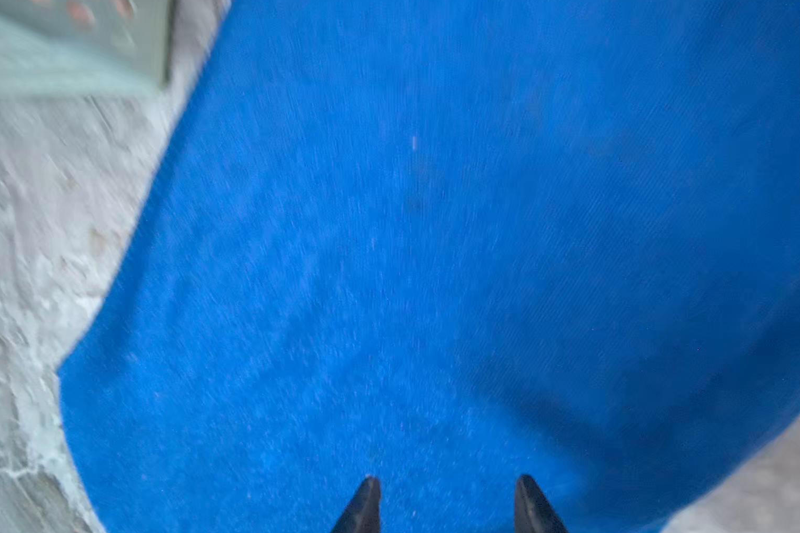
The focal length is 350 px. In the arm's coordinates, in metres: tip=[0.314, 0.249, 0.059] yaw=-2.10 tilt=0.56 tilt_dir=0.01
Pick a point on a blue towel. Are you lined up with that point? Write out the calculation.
Blue towel: at (528, 229)
Where the gripper would land: (480, 434)
Error right in the picture ≈ 0.018 m
Error up in the picture ≈ 0.074 m
Picture right, in the arm's axes = (cos(yaw), sin(yaw)) = (cos(-2.10), sin(-2.10)) = (-0.505, -0.863)
Picture up, in the arm's axes = (-sin(yaw), cos(yaw)) = (0.863, -0.505)
Move = error right * picture right + error up * picture up = 0.018 * (-0.505, -0.863) + 0.074 * (0.863, -0.505) = (0.055, -0.053) m
New position = tip + move = (0.314, 0.249) + (0.055, -0.053) = (0.369, 0.196) m
Length of the move = sqrt(0.055^2 + (-0.053)^2) = 0.076 m
Lined up (within 0.02 m)? 0.076 >= 0.02, so no
